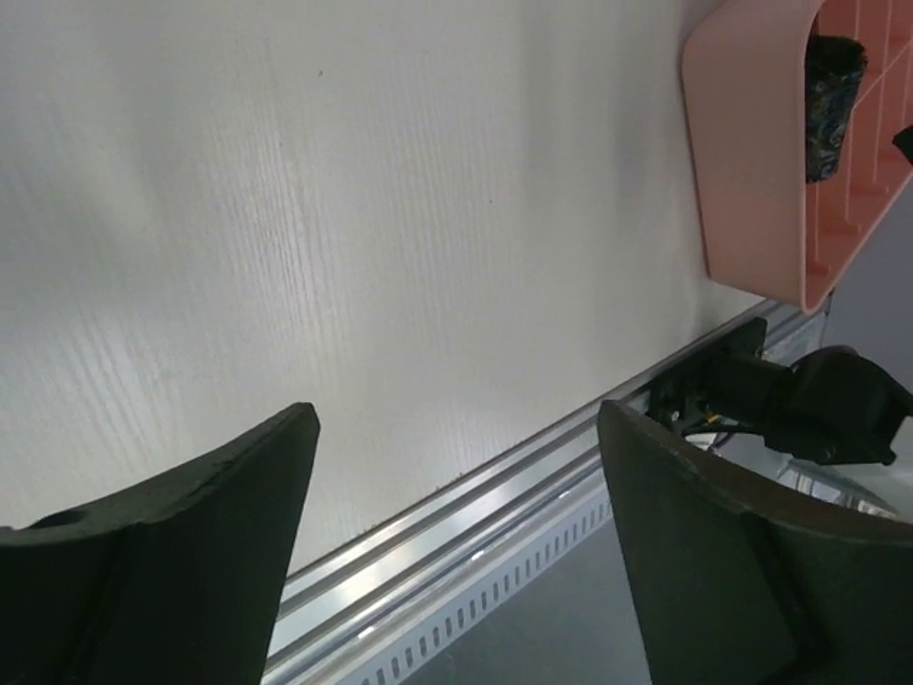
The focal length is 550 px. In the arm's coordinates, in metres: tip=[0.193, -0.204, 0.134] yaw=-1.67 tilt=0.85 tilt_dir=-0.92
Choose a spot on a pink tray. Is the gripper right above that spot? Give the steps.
Pink tray: pixel (785, 236)
Going straight down, the gripper lands at: (271, 316)
Offset right in the picture ≈ 0.352 m
Offset up in the picture ≈ 0.009 m
Picture right, in the arm's axes = (cos(yaw), sin(yaw)) = (cos(-1.67), sin(-1.67)) = (-0.099, -0.995)
Picture up, in the arm's axes = (-sin(yaw), cos(yaw)) = (0.995, -0.099)
Move = offset right × picture right + offset up × picture up = 0.352 × (-0.099, -0.995) + 0.009 × (0.995, -0.099) = (-0.026, -0.351) m
Target = tip + move = (0.193, -0.204) + (-0.026, -0.351) = (0.167, -0.555) m
Length of the move = √((-0.026)² + (-0.351)²) = 0.352 m
Lined up (within 0.02 m)? 0.352 ≥ 0.02, so no
